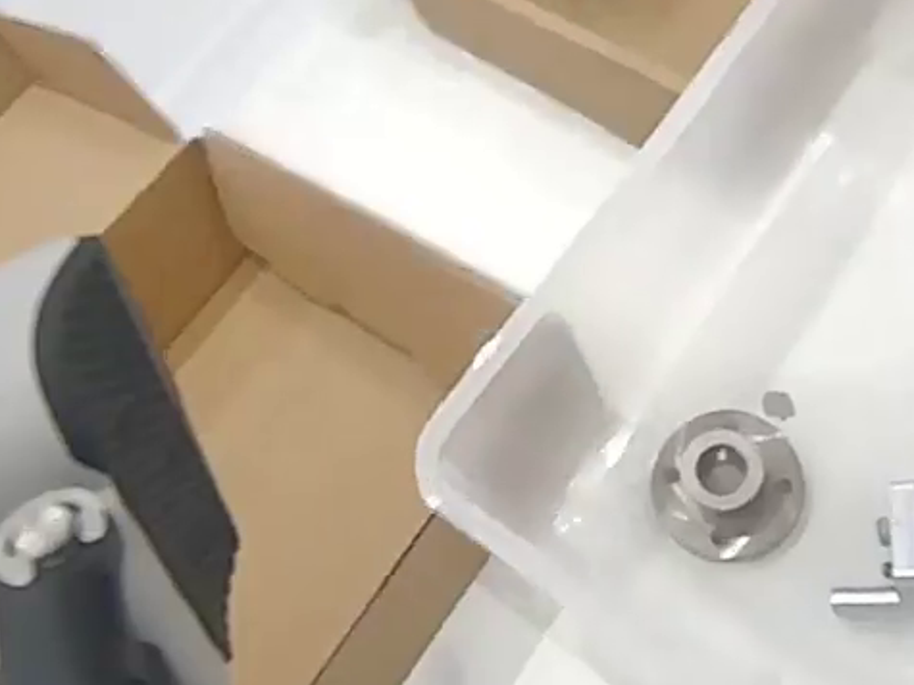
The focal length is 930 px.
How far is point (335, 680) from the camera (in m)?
0.319
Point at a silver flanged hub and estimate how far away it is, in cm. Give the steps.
Location: (728, 482)
Edge pixels: (651, 485), (805, 485)
Size in the image = 805 - 651 = 154 px
Real size ≈ 5.6 cm
Distance from the camera = focal length × real size / size in the image = 930 × 5.6 / 154 = 33.8 cm
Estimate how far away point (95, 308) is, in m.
0.108
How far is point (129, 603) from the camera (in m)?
0.085
